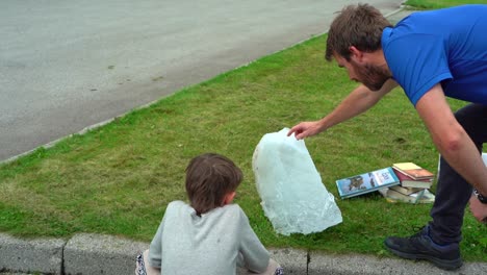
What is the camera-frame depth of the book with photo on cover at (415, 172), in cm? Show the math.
Edges: (396, 163), (429, 179)
Real size parallel to the image plane ≈ 24.1 cm
Size in the image = sqrt((429 - 396)^2 + (179 - 163)^2) = 37 px
Focal length ≈ 590 px
Distance from the camera = focal length * real size / size in the image = 590 * 24.1 / 37 = 384.3 cm
